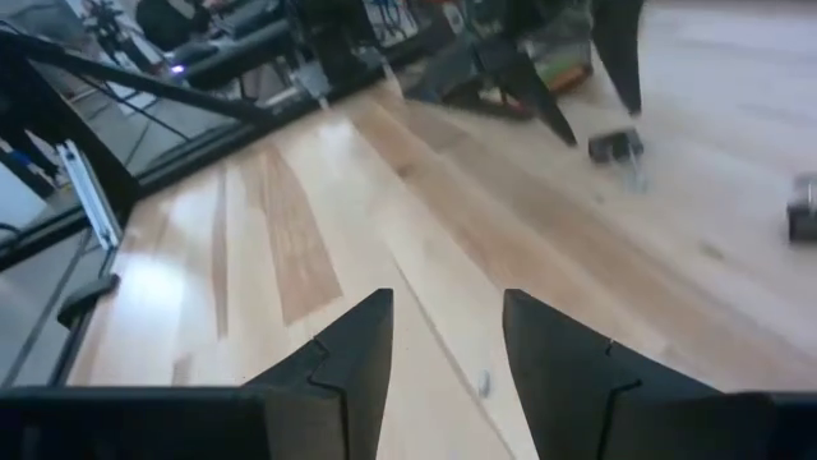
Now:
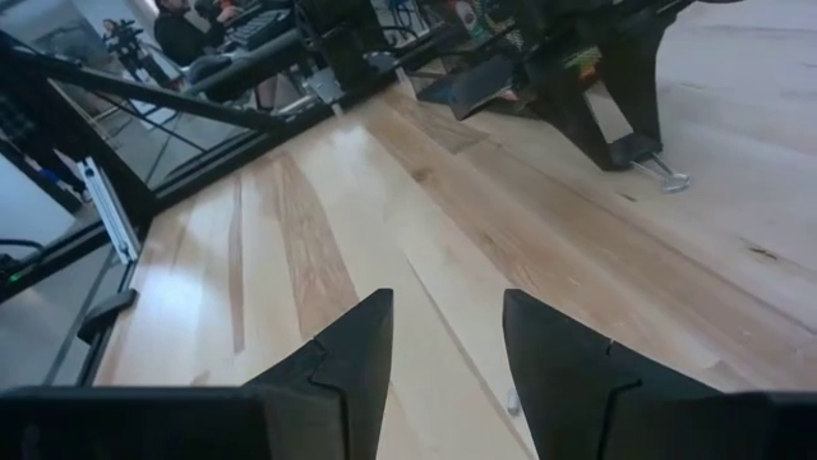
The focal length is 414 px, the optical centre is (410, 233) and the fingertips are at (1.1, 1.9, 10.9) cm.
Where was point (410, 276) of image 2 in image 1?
[393, 269]
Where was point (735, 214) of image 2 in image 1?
[692, 215]
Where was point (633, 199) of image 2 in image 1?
[601, 200]
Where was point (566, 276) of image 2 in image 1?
[537, 270]
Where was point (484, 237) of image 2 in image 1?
[464, 233]
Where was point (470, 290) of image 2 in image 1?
[449, 284]
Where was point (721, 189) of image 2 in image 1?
[681, 192]
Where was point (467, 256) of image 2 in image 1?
[448, 251]
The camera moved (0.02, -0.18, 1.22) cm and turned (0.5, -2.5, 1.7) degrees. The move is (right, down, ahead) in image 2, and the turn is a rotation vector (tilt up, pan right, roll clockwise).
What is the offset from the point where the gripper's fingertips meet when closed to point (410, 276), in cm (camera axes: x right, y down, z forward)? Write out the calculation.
Same point in image 1: (393, 269)
Lens distortion: small
With the camera's turn undone = (393, 269) rotated by (-0.5, 2.5, -1.7) degrees = (412, 273)
Shift in y = 273 − 276 = -3 px, too small to triangulate
Depth by eye ≈ 28.6 cm
Right of the camera = (x − centre x) × depth ÷ focal length = (410 − 410) × 28.6 ÷ 414 = 0.0 cm
Down from the camera = (y − centre y) × depth ÷ focal length = (276 − 233) × 28.6 ÷ 414 = 3.0 cm
From the fingertips = (right, down, depth) − fingertips = (0.0, 3.0, 28.6) − (1.1, 1.9, 10.9) = (-1.1, 1.1, 17.7) cm
Between the fingers? no
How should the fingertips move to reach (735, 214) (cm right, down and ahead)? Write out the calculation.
Same point in image 1: (692, 215)
Lens distortion: small, but the point shifts too little to triangulate reliably
Depth by eye ≈ 22.0 cm
Right of the camera ≈ 17.6 cm
Down from the camera ≈ -1.0 cm
From the fingertips = (right, down, depth) − fingertips = (17.6, -1.0, 22.0) − (1.1, 1.9, 10.9) = (16.5, -2.9, 11.1) cm
Between the fingers? no
